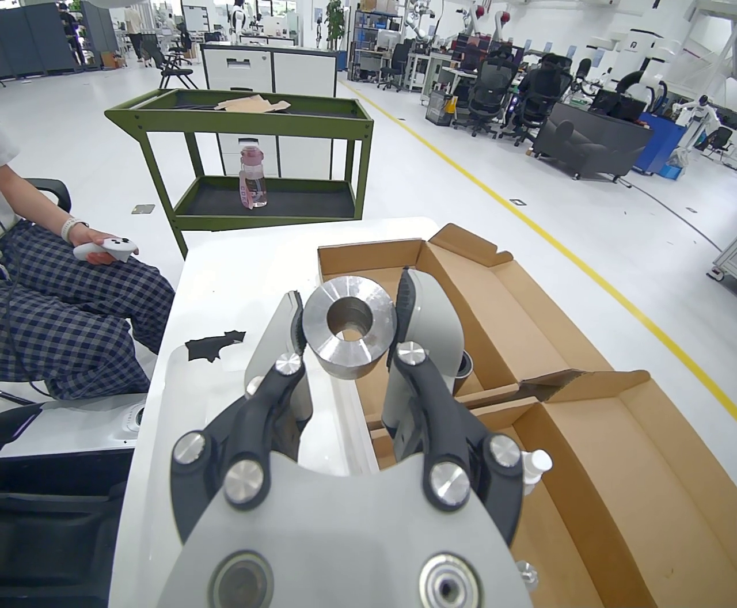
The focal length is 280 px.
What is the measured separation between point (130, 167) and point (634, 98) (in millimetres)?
4444

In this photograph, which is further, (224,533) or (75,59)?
(75,59)

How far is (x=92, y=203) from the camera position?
1.69 metres

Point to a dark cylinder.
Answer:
(463, 365)

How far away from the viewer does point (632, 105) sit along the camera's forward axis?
7.444ft

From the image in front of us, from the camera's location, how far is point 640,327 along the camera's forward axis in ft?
4.36

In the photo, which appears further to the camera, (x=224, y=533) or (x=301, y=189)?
(x=301, y=189)

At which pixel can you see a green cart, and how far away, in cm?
[242,120], 71.8 cm

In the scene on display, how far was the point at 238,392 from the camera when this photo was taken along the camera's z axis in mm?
374

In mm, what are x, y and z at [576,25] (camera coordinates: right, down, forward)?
(3383, -4134, 3725)

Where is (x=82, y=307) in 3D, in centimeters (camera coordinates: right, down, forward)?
(-62.6, 3.4, 59.2)

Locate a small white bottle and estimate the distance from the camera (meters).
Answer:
[536,466], 0.204 meters

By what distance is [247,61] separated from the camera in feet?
4.65

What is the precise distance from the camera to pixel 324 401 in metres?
0.37

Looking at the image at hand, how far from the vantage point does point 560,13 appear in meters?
3.88

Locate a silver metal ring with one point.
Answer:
[349, 333]

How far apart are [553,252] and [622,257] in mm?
559

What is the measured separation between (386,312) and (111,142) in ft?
11.61

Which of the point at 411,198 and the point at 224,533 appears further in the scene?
the point at 411,198

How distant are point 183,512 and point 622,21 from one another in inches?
212.97

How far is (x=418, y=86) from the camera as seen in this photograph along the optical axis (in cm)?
496.1
